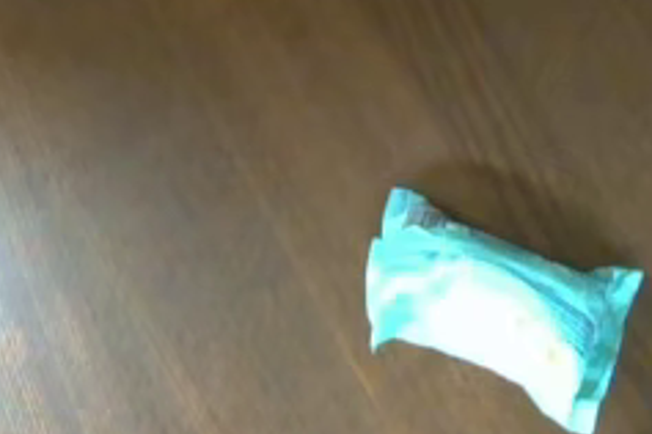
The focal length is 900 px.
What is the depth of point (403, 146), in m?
0.457
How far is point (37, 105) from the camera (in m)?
0.487
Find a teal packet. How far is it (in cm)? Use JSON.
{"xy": [477, 300], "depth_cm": 39.0}
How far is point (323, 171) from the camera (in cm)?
45.7
